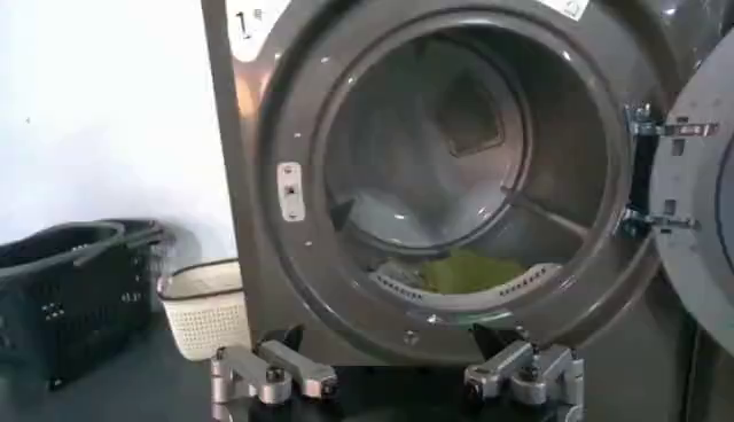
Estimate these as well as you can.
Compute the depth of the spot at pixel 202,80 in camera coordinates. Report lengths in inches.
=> Maybe 23.7 inches.
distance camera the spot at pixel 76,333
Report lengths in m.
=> It's roughly 0.565 meters from the lens.
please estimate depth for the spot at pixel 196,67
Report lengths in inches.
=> 23.4 inches, roughly.
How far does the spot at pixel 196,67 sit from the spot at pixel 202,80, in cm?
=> Best guess: 2.1 centimeters.
